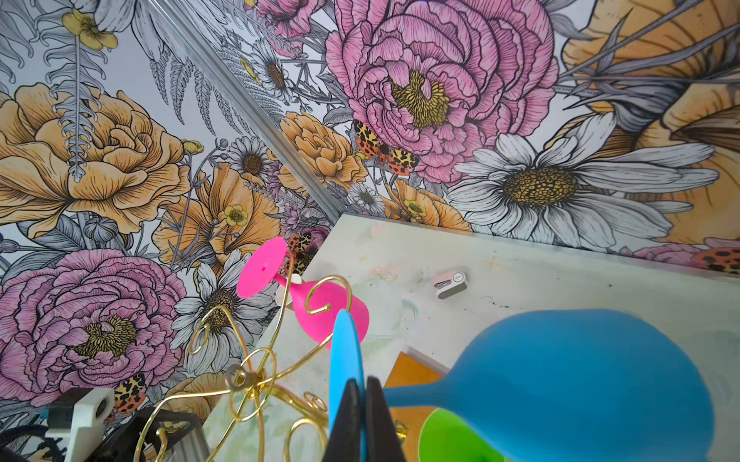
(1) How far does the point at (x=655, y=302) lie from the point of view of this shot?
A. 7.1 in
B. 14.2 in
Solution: B.
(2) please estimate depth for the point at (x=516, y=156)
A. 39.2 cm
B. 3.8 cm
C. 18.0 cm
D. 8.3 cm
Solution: A.
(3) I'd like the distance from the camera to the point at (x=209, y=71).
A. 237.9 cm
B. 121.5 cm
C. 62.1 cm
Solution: C.
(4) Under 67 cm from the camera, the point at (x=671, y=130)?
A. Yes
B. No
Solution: A.
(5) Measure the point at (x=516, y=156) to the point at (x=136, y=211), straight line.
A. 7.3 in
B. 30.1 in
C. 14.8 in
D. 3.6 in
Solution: B.
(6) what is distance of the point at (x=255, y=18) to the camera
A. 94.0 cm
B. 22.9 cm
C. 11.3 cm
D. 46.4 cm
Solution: D.
